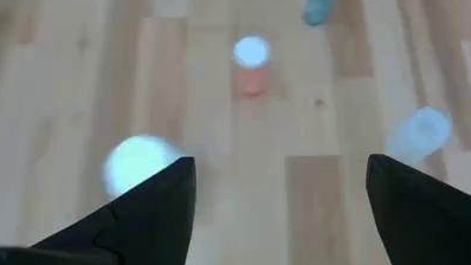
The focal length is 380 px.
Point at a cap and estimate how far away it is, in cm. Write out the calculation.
Position in the image: (251, 49)
Edges: (234, 53), (269, 53)
Span in the image = 269 − 234 = 35 px
Physical span ≈ 2.6 cm
Distance = focal length × physical span ÷ span in the image = 380 × 2.6 ÷ 35 = 28.2 cm
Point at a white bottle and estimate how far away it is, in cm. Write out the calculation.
Position in the image: (423, 134)
Edges: (406, 119), (432, 153)
Span in the image = √((432 − 406)² + (153 − 119)²) = 43 px
Physical span ≈ 3.0 cm
Distance = focal length × physical span ÷ span in the image = 380 × 3.0 ÷ 43 = 26.5 cm
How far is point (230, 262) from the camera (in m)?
0.293
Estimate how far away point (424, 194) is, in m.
0.078
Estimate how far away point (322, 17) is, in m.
0.368
